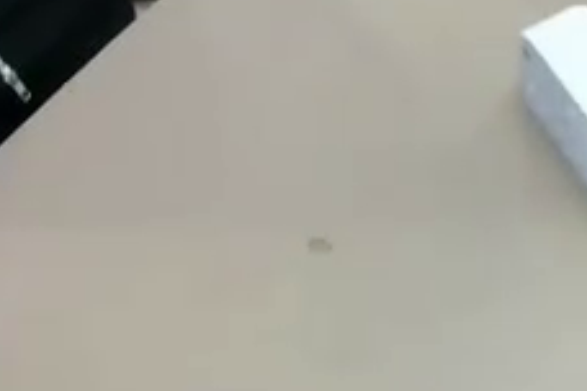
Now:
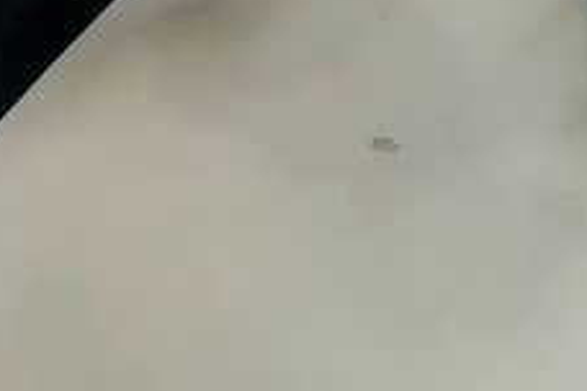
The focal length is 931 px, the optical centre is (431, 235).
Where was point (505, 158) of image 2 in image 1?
[442, 260]
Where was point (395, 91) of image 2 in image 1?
[336, 191]
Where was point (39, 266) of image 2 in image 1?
out of view
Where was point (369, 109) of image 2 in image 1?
[310, 208]
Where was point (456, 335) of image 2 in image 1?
out of view
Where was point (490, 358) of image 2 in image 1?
out of view
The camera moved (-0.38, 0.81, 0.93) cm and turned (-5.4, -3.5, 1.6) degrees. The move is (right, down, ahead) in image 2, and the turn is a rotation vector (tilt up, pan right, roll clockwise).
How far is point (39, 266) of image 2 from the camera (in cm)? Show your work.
Match in image 1: out of view, so can't triangulate
Depth by eye ~ 56.2 cm
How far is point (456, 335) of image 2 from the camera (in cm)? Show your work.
Match in image 1: out of view, so can't triangulate
Depth by eye ~ 51.8 cm
